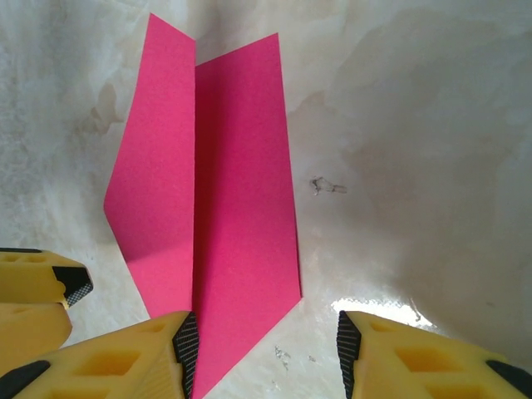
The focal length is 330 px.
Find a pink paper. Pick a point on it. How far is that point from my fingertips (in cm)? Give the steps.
Where the fingertips would meet: pixel (268, 326), depth ≈ 9.3 cm
Pink paper: pixel (246, 273), depth ≈ 14.5 cm
Forward = object depth - fingertip depth = 14.5 - 9.3 = 5.2 cm
Right of the fingertips ≈ -0.9 cm
Down from the fingertips ≈ -0.4 cm
Straight-line distance = sqrt(forward^2 + right^2 + down^2) = sqrt(5.2^2 + (-0.9)^2 + (-0.4)^2) = 5.3 cm
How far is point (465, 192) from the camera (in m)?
0.084
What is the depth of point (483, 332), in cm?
8.8
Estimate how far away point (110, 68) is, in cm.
19.2
